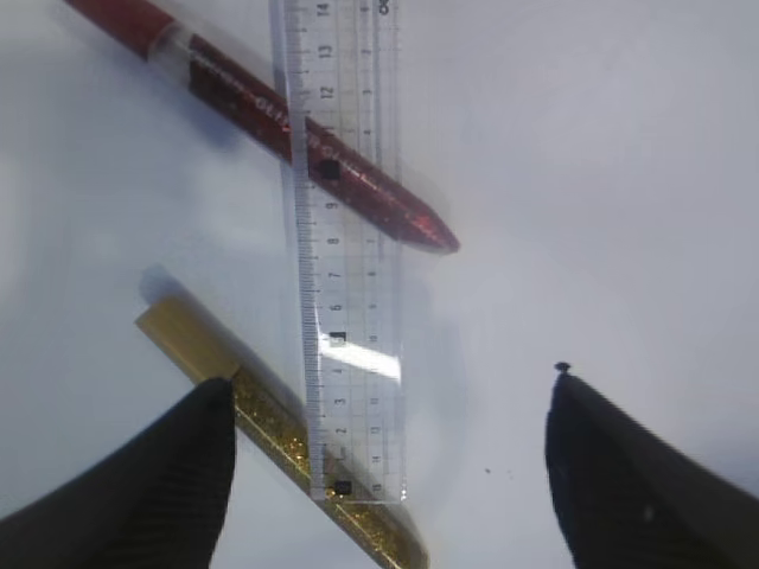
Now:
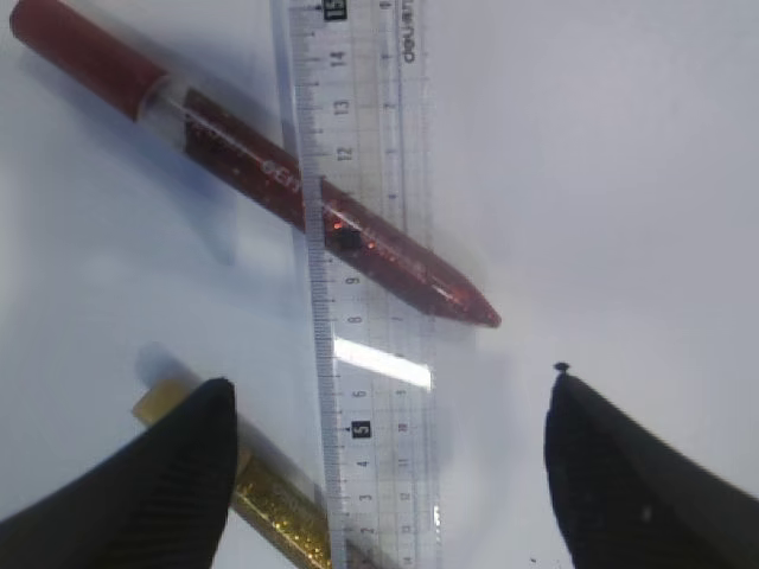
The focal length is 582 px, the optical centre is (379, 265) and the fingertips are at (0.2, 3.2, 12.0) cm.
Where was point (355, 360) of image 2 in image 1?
[333, 277]
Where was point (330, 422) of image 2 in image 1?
[310, 332]
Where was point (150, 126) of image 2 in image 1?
[159, 66]
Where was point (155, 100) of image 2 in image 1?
[165, 43]
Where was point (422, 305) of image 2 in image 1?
[392, 231]
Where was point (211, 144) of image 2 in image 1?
[212, 81]
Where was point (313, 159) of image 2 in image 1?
[300, 97]
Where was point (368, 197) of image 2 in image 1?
[346, 132]
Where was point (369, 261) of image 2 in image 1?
[346, 189]
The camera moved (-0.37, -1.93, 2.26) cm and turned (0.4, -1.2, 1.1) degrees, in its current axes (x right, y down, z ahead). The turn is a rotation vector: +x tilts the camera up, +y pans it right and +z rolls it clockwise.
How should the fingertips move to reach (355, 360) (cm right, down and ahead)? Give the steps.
Same point in image 1: (333, 277)
Lens distortion: small
Corrected for the turn = (333, 277) rotated by (-0.4, 1.2, -1.1) degrees = (346, 282)
Shift in y = 282 - 360 = -78 px
Pixels from centre = 282 - 265 = 17 px
Depth = (focal length * move down - pixels from centre * move ahead) / shift = (582 * (-1.93) - 17 * 2.26) / (-78) = (-1123.26 - 38.42) / (-78) = -1161.68 / (-78) = 14.9 cm
Right of the camera = (x - centre x) * depth / focal length = (355 - 379) * 14.9 / 582 = -0.6 cm
Down from the camera = (y - centre y) * depth / focal length = (360 - 265) * 14.9 / 582 = 2.4 cm
Offset = (right, down, depth) - fingertips = (-0.6, 2.4, 14.9) - (0.2, 3.2, 12.0) = (-0.8, -0.8, 2.9) cm
Between the fingers? no
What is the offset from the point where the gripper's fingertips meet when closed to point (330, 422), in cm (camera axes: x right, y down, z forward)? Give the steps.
Same point in image 1: (310, 332)
Lens distortion: small
Corrected for the turn = (310, 332) rotated by (-0.4, 1.2, -1.1) degrees = (324, 337)
Shift in y = 337 - 422 = -85 px
Pixels from centre = 337 - 265 = 72 px
Depth = (focal length * move down - pixels from centre * move ahead) / shift = (582 * (-1.93) - 72 * 2.26) / (-85) = (-1123.26 - 162.72) / (-85) = -1285.98 / (-85) = 15.1 cm
Right of the camera = (x - centre x) * depth / focal length = (330 - 379) * 15.1 / 582 = -1.3 cm
Down from the camera = (y - centre y) * depth / focal length = (422 - 265) * 15.1 / 582 = 4.1 cm
Offset = (right, down, depth) - fingertips = (-1.3, 4.1, 15.1) - (0.2, 3.2, 12.0) = (-1.5, 0.9, 3.1) cm
Between the fingers? no
